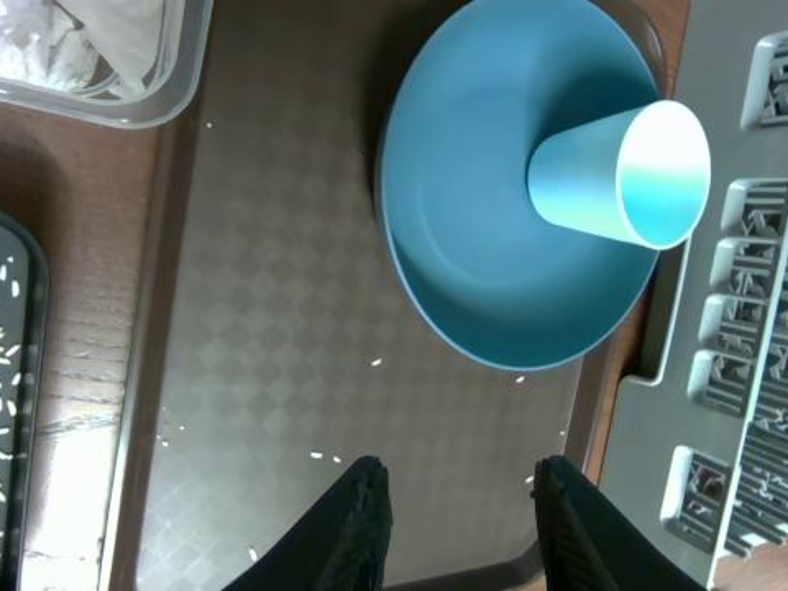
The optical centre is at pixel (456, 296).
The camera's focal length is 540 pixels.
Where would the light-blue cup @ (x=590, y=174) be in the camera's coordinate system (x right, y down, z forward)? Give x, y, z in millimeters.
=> (69, -63, 275)
